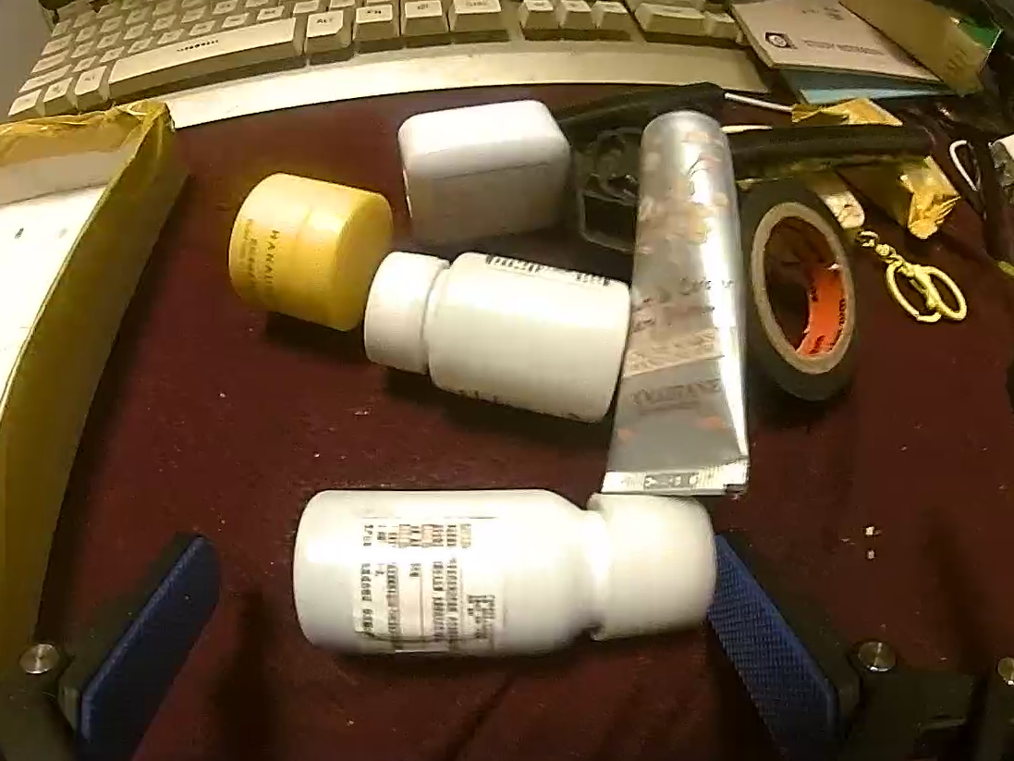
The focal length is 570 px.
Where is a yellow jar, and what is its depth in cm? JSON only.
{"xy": [305, 249], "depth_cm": 13.6}
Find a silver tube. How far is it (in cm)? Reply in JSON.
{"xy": [689, 309], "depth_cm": 10.8}
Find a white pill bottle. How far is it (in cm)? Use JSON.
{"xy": [485, 572], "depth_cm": 9.6}
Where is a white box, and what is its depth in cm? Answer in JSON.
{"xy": [482, 167], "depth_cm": 15.2}
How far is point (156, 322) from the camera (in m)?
0.167
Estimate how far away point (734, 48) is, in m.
0.240
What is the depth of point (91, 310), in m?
0.143
